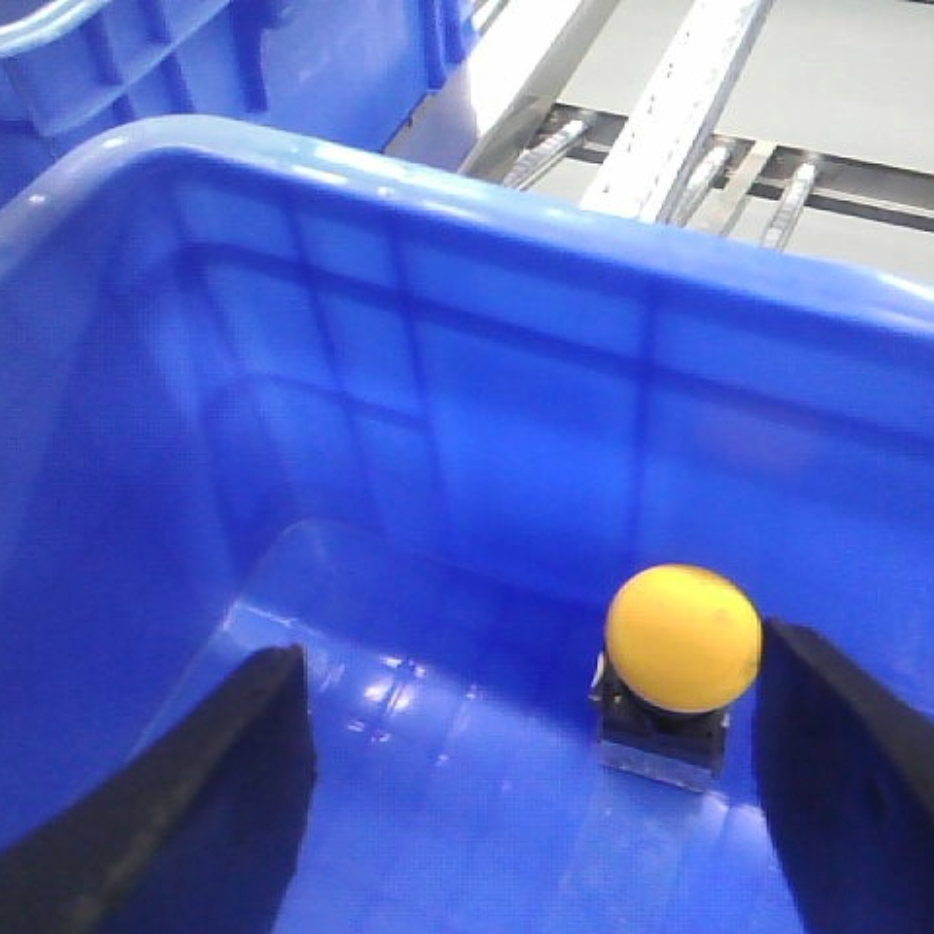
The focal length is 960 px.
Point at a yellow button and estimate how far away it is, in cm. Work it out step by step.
Position in the image: (682, 623)
Edges: (682, 565), (682, 713)
Size in pixels = 713 − 565 = 148 px
True size ≈ 3.7 cm
Distance = focal length × true size ÷ size in pixels = 960 × 3.7 ÷ 148 = 24.0 cm
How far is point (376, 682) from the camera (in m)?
0.314
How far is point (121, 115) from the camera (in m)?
0.309
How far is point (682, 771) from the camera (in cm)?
27.7
